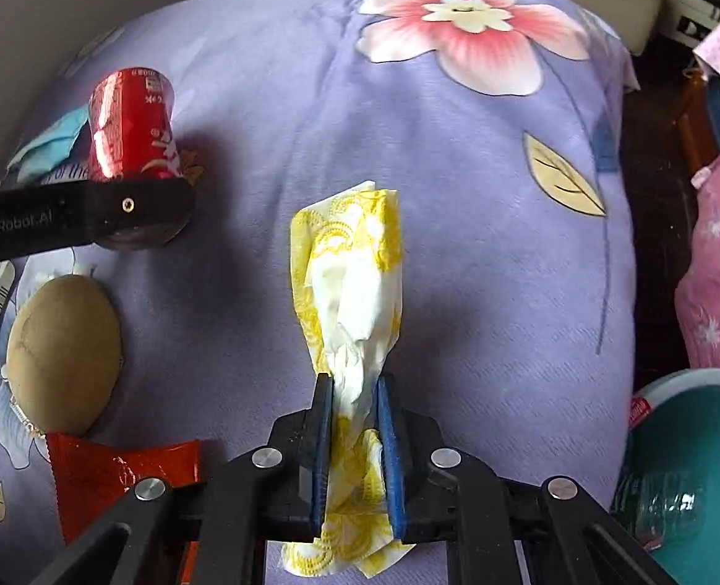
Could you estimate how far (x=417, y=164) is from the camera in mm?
170

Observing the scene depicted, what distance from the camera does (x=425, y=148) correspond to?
17.2cm

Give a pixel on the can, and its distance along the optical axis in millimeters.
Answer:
(130, 134), 144 millimeters

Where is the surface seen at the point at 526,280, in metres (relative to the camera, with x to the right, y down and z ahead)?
(0.069, -0.005, 0.147)

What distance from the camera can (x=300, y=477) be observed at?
7.2cm

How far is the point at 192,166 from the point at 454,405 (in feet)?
0.63

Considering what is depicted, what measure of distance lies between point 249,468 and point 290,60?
0.24m

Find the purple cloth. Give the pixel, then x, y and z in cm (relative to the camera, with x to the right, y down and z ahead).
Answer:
[454, 264], at (3.9, -1.2, 15.4)

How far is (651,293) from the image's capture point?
1.929ft

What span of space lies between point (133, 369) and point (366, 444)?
0.437 feet

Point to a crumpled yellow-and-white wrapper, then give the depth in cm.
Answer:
(349, 264), 11.5 cm

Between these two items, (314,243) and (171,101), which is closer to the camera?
(314,243)

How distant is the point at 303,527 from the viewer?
2.44 inches

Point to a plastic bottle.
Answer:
(659,505)

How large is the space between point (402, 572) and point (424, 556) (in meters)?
0.01

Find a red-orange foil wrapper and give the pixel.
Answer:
[114,474]

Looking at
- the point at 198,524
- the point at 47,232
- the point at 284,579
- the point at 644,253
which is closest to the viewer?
the point at 198,524

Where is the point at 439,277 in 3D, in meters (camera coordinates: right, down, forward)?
(0.033, -0.006, 0.154)

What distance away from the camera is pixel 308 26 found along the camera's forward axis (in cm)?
22.7

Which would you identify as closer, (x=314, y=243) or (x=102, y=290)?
(x=314, y=243)

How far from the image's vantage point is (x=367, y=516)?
0.10 meters

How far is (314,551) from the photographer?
9.6 cm
